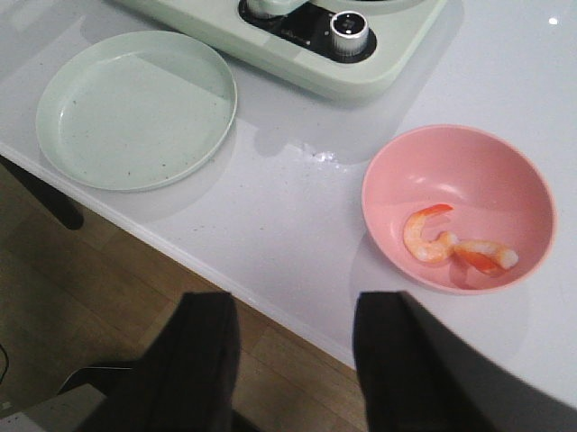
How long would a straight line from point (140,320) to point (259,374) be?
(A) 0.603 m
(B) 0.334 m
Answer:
B
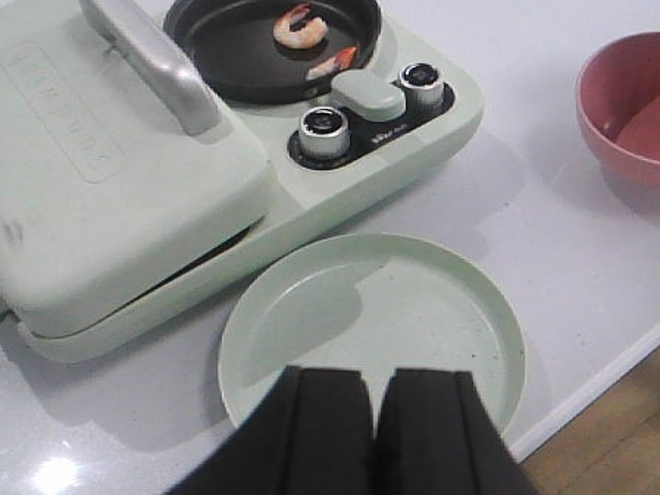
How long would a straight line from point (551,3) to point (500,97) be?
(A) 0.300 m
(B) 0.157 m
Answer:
B
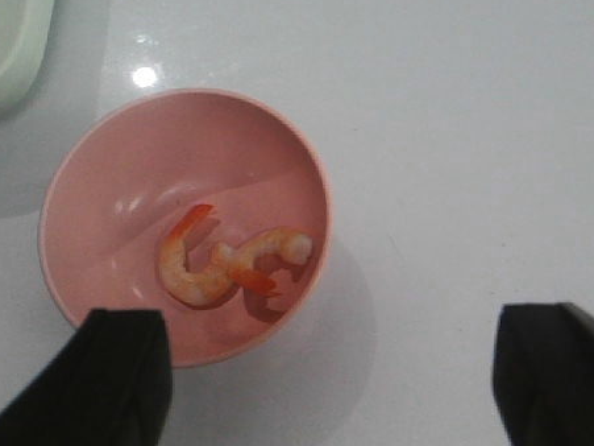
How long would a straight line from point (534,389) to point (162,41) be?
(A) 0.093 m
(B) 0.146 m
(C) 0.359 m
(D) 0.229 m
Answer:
C
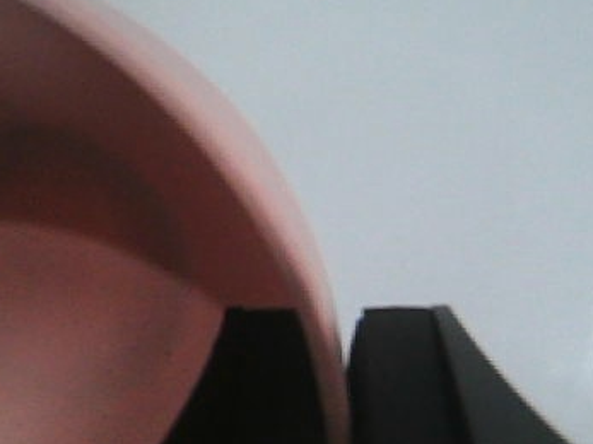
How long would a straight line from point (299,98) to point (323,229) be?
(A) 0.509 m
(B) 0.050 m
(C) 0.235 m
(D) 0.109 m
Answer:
B
